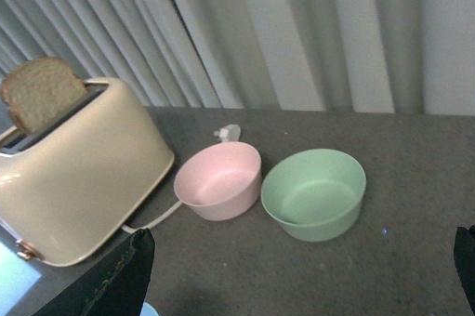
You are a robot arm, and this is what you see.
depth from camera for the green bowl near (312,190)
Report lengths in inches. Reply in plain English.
18.4 inches or so.
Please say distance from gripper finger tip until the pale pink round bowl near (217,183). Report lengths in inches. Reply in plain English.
My estimate: 17.1 inches.
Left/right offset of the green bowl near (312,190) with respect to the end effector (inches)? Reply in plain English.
Around 2.1 inches to the right.
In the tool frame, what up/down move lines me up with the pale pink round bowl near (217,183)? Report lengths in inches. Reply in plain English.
Shift 9.1 inches down.
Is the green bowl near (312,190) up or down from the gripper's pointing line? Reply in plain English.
You'd move down.
